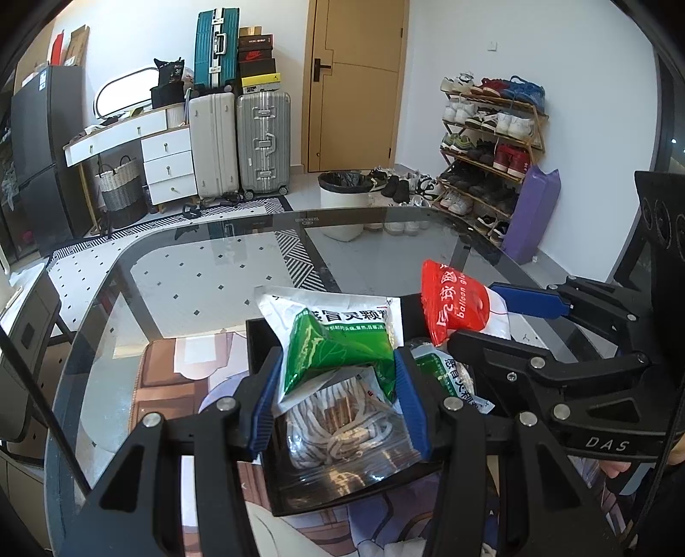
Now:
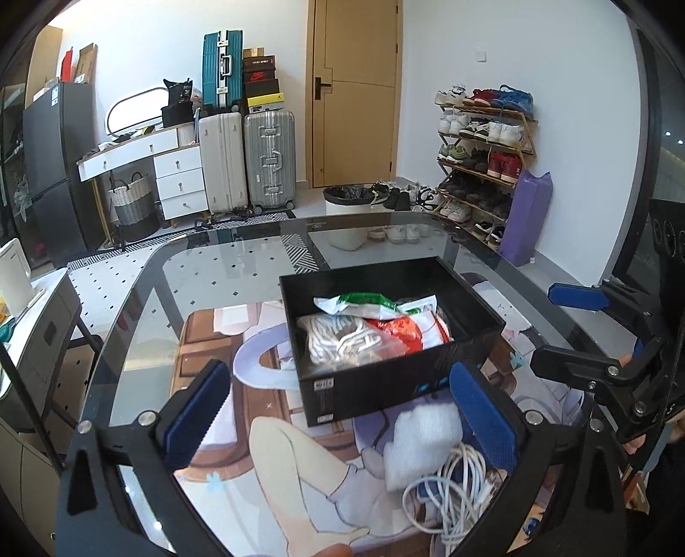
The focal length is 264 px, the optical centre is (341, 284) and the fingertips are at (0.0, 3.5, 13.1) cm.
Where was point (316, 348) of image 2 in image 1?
[296, 444]
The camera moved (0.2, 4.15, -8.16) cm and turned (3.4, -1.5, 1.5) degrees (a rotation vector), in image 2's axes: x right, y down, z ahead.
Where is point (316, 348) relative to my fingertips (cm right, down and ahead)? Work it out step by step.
Same point in image 1: (296, 444)
Lens distortion: too large to triangulate
Estimated depth ≈ 19.1 cm
Right of the camera = (x - centre x) · depth / focal length = (316 - 341) · 19.1 / 264 = -1.8 cm
Down from the camera = (y - centre y) · depth / focal length = (348 - 284) · 19.1 / 264 = 4.6 cm
Offset = (right, down, depth) - fingertips = (-1.8, 4.6, 19.1) - (0.0, 3.5, 13.1) = (-1.8, 1.1, 6.0) cm
Is that point where the fingertips would close? no
